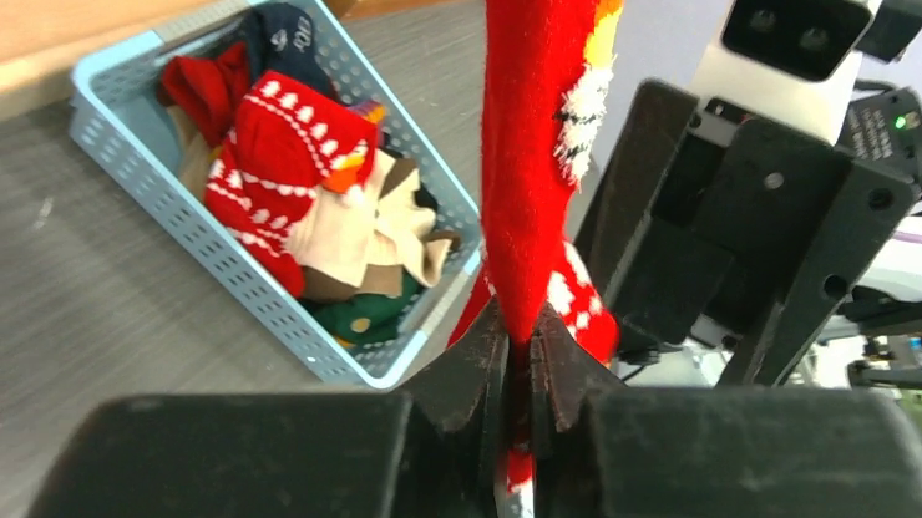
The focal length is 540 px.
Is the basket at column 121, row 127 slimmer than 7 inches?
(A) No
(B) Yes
A
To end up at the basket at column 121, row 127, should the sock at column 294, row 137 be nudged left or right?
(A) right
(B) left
B
